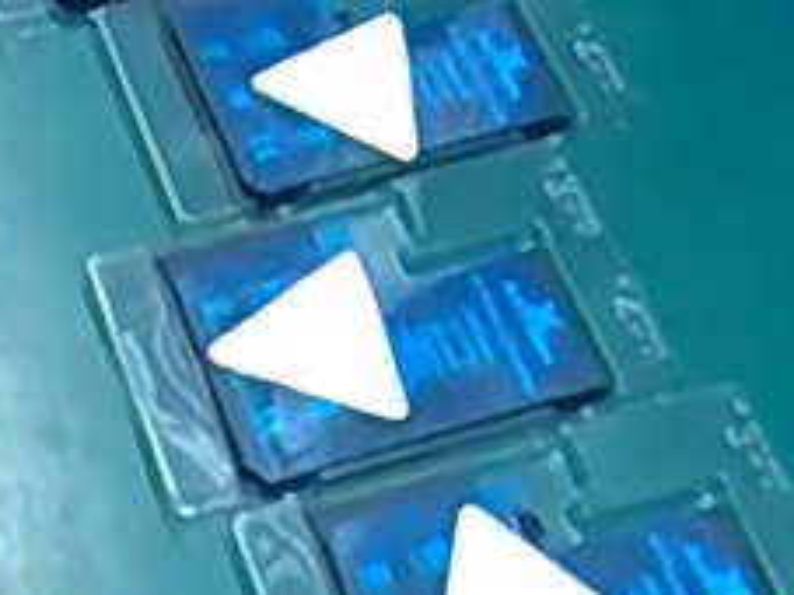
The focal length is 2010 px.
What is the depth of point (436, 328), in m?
0.475
